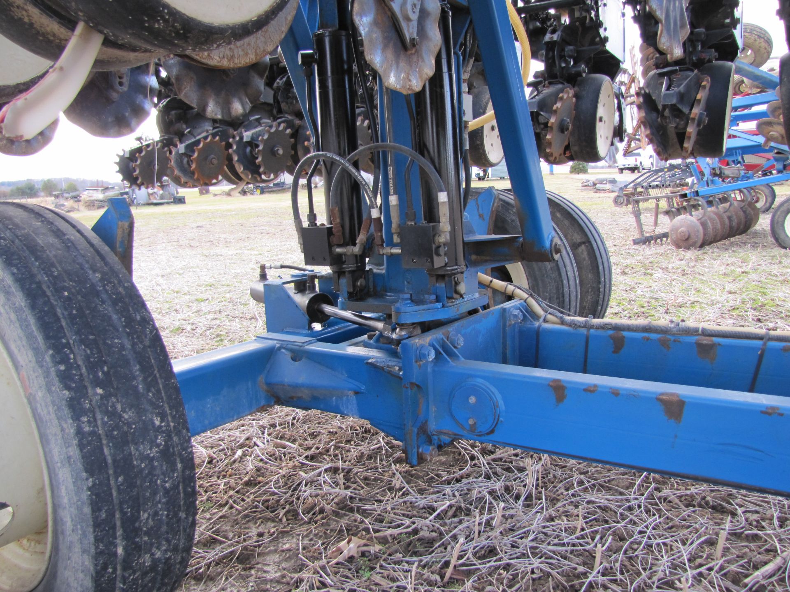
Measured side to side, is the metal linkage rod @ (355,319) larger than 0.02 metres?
Yes
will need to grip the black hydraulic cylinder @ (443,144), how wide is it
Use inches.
4.3 inches
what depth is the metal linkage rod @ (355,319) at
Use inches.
101.7 inches
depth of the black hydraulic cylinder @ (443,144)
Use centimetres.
235.3 centimetres
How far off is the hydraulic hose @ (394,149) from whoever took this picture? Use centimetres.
230.7 centimetres
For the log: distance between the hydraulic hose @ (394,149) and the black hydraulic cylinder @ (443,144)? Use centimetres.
14.9 centimetres
